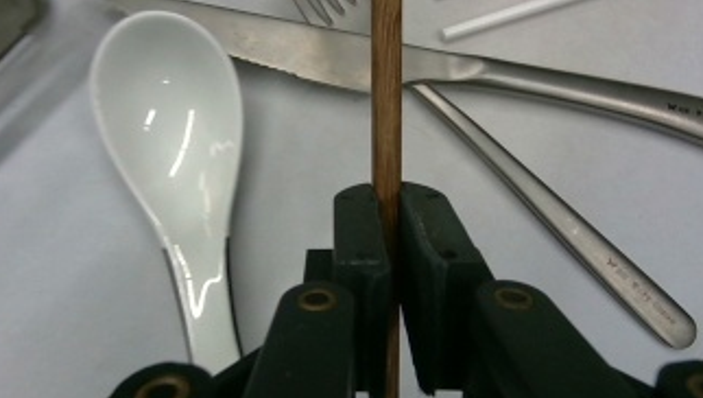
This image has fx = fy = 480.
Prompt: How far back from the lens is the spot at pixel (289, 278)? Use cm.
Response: Roughly 14.8 cm.

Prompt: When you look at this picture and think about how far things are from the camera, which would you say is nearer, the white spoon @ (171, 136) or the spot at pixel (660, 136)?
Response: The white spoon @ (171, 136) sits closer.

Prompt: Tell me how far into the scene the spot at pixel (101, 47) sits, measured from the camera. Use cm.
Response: About 13.4 cm from the camera.

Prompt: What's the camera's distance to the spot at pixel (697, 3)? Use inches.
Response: Around 7.0 in.

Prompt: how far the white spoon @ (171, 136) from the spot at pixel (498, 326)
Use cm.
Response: Looks like 11.5 cm.

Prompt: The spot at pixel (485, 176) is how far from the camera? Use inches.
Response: 6.3 in.

